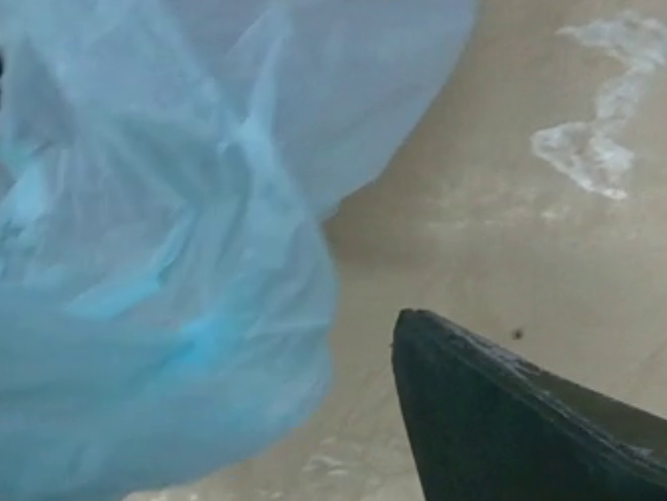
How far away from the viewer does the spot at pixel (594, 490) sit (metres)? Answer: Somewhere near 0.091 metres.
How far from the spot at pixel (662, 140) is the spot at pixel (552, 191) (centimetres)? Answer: Roughly 3.6 centimetres.
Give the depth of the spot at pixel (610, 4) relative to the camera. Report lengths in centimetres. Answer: The depth is 29.7 centimetres.
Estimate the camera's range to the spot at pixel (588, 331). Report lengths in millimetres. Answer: It's roughly 298 millimetres from the lens.
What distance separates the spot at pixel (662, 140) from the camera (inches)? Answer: Close to 11.6 inches.
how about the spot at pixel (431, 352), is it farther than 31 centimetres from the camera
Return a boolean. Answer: False
